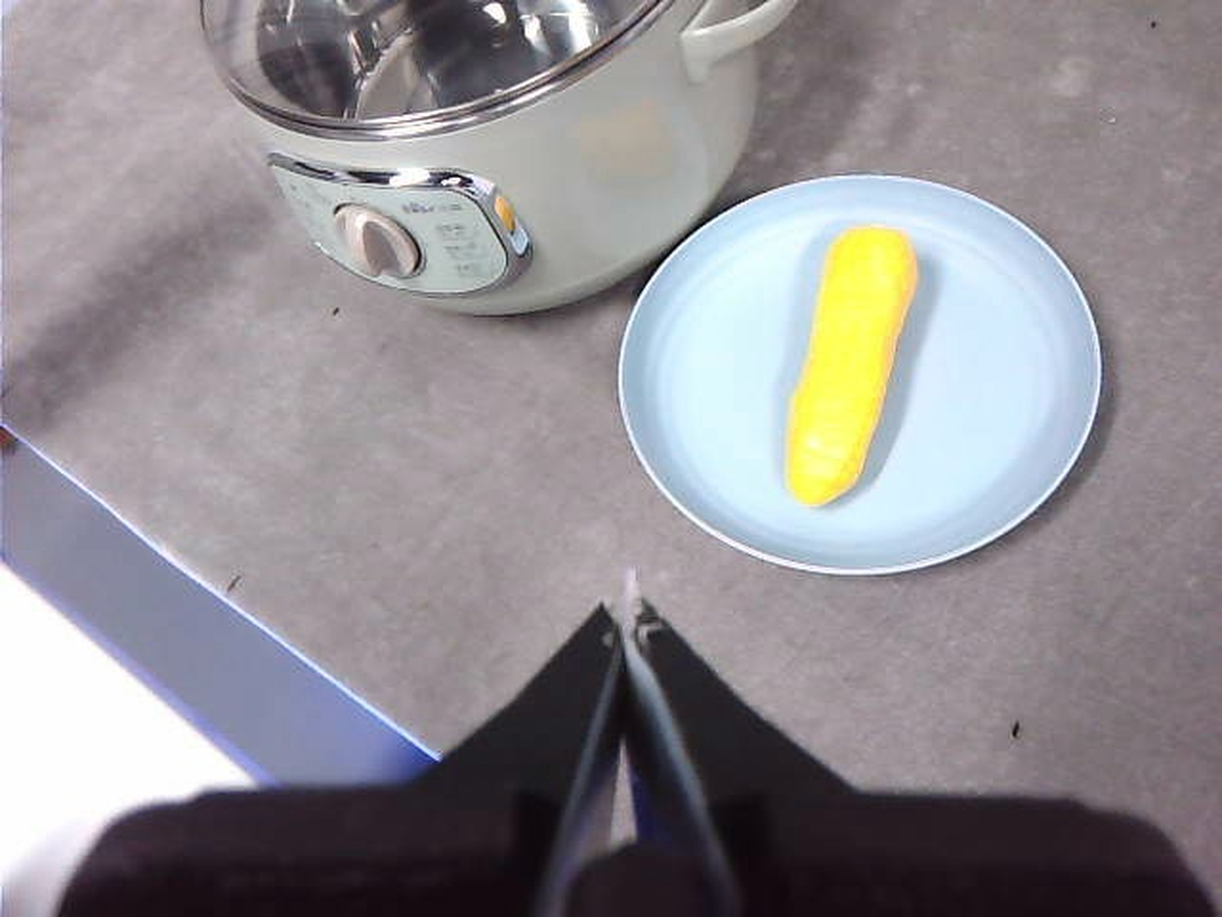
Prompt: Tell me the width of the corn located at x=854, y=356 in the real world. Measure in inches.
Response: Best guess: 1.4 in.

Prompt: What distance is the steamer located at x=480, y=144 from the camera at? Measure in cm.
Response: Its depth is about 33.2 cm.

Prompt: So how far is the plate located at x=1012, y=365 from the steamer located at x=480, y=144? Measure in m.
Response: The distance is about 0.240 m.

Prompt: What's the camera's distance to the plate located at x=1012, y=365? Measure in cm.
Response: Maybe 37.2 cm.

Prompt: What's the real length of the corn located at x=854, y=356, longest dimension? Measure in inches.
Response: It comes to about 5.0 in.

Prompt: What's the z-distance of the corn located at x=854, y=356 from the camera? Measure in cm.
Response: Approximately 35.7 cm.

